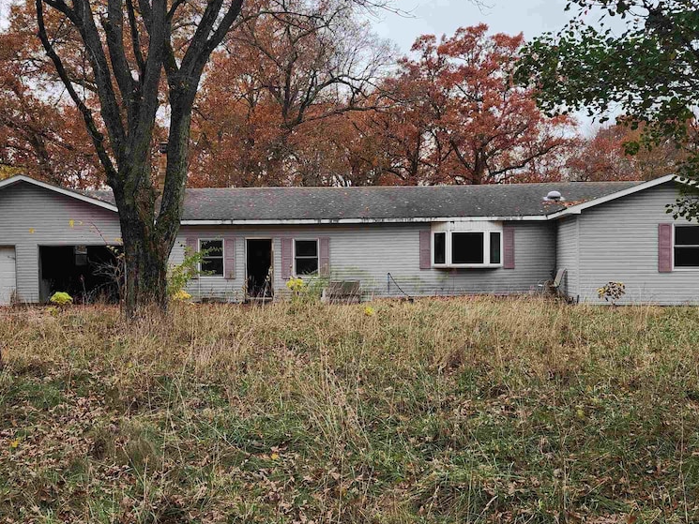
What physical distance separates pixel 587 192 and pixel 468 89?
1276 cm

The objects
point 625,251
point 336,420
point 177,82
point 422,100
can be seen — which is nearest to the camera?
point 336,420

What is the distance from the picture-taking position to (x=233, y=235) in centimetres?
1842

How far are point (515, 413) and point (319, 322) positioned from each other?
4.46 m

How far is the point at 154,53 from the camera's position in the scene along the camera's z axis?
940 cm

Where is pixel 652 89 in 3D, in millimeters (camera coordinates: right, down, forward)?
(2055, -1168, 4235)

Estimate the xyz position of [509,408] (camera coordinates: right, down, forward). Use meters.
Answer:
(1.48, 1.36, 5.66)

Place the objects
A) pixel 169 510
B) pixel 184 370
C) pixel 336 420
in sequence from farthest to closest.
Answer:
pixel 184 370
pixel 336 420
pixel 169 510

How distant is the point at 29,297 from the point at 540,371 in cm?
1599

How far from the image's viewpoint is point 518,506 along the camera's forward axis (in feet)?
12.9

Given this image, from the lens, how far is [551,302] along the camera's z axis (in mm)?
13084

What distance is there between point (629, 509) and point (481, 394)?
7.51 feet

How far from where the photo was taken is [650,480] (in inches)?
166

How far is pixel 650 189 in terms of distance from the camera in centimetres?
1634

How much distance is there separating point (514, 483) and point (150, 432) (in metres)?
2.93

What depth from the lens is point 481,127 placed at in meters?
29.1

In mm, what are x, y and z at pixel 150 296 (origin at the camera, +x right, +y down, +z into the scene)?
(-2970, 521, 9133)

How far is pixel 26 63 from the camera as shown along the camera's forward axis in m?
25.0

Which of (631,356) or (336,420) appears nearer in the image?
(336,420)

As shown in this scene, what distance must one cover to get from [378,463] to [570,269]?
13728 mm

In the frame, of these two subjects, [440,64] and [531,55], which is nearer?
[531,55]

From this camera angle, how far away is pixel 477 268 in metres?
18.2

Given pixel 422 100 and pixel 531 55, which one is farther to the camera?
pixel 422 100
